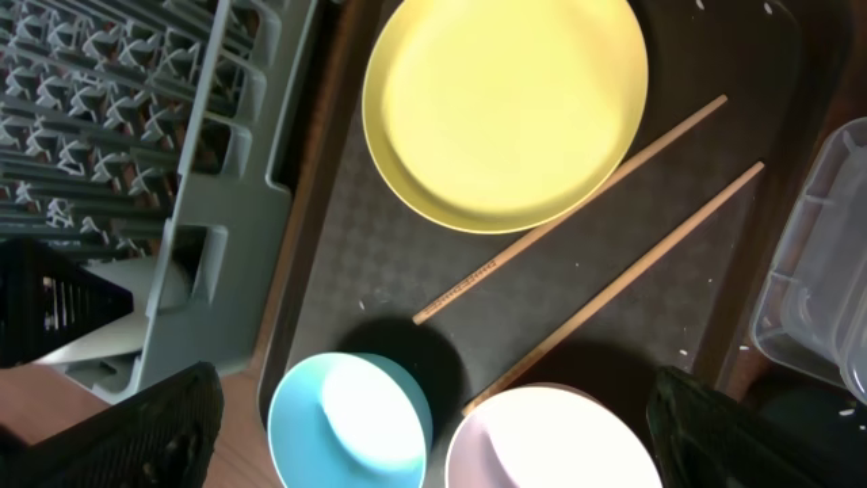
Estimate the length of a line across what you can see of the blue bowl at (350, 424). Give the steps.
Physical size ≈ 11.7 cm
Opposite edges: (268, 420), (431, 420)
Size in pixels = 431 - 268 = 163 px
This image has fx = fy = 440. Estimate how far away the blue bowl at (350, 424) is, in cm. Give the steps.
Distance = focal length × physical size / size in pixels = 440 × 11.7 / 163 = 31.6 cm
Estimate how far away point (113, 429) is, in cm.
6.5
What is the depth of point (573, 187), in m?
0.280
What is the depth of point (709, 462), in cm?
7.7
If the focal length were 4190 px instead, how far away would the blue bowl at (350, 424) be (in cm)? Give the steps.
Distance = focal length × physical size / size in pixels = 4190 × 11.7 / 163 = 300.8 cm
